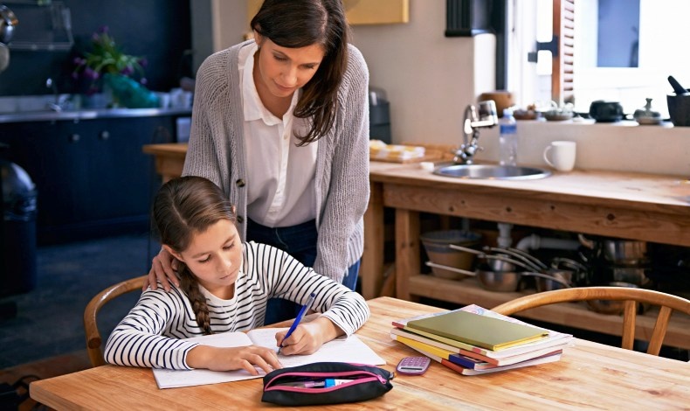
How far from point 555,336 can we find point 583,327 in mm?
1371

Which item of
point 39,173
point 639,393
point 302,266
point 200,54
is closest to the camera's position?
point 639,393

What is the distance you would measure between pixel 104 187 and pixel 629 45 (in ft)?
12.9

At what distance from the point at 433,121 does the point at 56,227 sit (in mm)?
3251

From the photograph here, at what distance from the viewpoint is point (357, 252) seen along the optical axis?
2174 millimetres

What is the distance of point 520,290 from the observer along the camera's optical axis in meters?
3.11

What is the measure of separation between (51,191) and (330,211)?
4327mm

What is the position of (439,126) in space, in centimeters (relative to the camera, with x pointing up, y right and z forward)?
(34, 41, 381)

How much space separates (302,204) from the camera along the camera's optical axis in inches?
83.0

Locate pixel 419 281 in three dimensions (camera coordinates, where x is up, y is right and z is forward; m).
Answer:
(-0.28, 0.28, 3.31)

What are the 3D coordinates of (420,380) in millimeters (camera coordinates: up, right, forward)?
(-291, 126, 1461)

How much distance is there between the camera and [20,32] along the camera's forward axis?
6.21 metres

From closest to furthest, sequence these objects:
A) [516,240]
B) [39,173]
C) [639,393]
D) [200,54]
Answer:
[639,393] → [516,240] → [39,173] → [200,54]

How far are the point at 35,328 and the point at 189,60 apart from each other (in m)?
3.45

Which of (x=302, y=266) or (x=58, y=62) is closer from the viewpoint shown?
(x=302, y=266)

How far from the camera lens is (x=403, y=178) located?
3211 mm

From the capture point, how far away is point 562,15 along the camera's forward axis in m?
3.58

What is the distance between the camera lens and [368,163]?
2102 mm

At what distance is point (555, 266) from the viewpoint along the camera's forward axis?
300cm

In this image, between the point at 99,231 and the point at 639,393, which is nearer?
the point at 639,393

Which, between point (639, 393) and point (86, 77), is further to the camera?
point (86, 77)

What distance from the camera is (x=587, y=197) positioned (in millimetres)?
2719

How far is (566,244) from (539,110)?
0.69 meters
